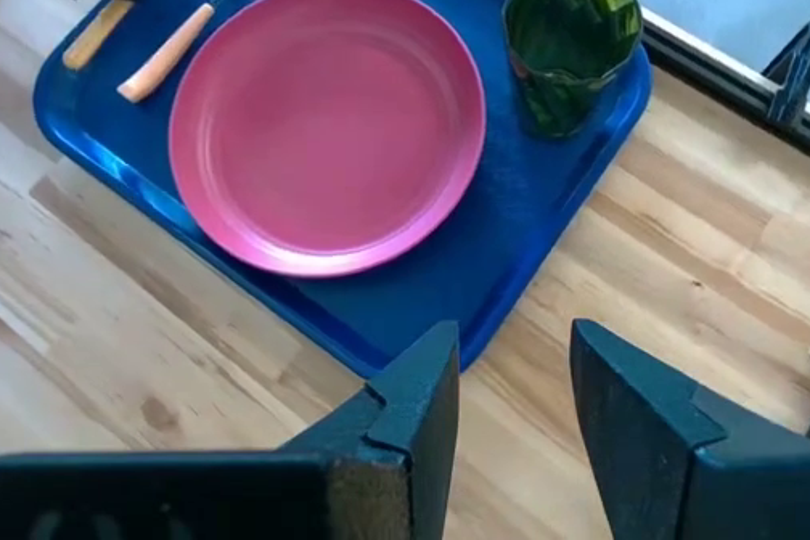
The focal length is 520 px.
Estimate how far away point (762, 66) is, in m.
1.36
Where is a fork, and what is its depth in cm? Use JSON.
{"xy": [142, 82], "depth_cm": 44.8}
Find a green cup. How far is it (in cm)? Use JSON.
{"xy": [574, 18], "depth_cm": 37.8}
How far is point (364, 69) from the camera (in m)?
0.45
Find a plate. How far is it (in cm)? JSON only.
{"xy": [327, 130], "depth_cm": 43.8}
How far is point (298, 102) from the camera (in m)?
0.44
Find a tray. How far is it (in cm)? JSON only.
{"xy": [362, 314], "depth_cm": 41.1}
